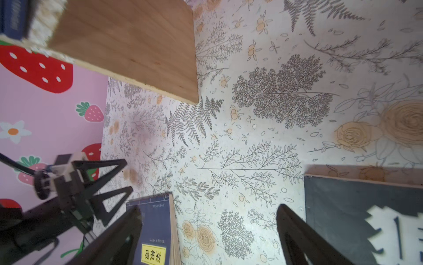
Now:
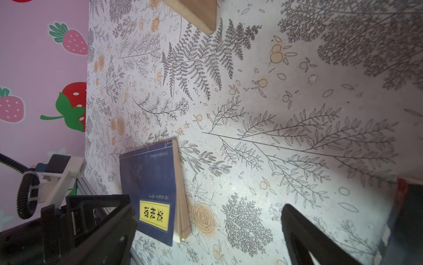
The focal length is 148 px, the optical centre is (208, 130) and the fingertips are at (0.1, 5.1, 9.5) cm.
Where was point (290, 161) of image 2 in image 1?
[253, 177]
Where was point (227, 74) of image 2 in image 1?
[208, 127]
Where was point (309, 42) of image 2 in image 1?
[248, 107]
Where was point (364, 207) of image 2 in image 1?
[295, 198]
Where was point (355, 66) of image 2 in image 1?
[271, 118]
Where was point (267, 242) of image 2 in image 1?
[251, 242]
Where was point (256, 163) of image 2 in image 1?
[234, 183]
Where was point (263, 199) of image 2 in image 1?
[243, 209]
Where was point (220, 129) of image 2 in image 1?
[209, 164]
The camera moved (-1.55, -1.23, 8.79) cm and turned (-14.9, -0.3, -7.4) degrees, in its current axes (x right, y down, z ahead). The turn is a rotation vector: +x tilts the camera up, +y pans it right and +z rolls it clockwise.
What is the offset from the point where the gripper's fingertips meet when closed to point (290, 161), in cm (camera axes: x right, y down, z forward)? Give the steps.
In image 1: (253, 177)
Lens distortion: small
With the camera's turn undone = (253, 177) rotated by (14.9, 0.3, 7.4) degrees = (248, 142)
Parallax in x = 248 - 290 = -42 px
Pixels from centre = 248 - 208 = 40 px
Depth = (focal length * move right - pixels from centre * move ahead) / parallax = (148 * (-1.55) - 40 * 8.79) / (-42) = (-229.4 - 351.6) / (-42) = -581 / (-42) = 13.8 cm
Right of the camera: about 7.6 cm
Down from the camera: about 2.7 cm
From the fingertips = (right, down, depth) - fingertips = (7.6, 2.7, 13.8) - (0.1, 5.1, 9.5) = (7.5, -2.4, 4.3) cm
Between the fingers? no
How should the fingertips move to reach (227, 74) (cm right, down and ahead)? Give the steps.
In image 1: (208, 127)
Lens distortion: small
With the camera's turn undone = (208, 127) rotated by (14.9, 0.3, 7.4) degrees = (212, 88)
Parallax in x = 212 - 227 = -15 px
Pixels from centre = 212 - 208 = 4 px
Depth = (focal length * move right - pixels from centre * move ahead) / parallax = (148 * (-1.55) - 4 * 8.79) / (-15) = (-229.4 - 35.16) / (-15) = -264.56 / (-15) = 17.6 cm
Right of the camera: about 2.2 cm
Down from the camera: about -6.2 cm
From the fingertips = (right, down, depth) - fingertips = (2.2, -6.2, 17.6) - (0.1, 5.1, 9.5) = (2.1, -11.3, 8.1) cm
Between the fingers? no
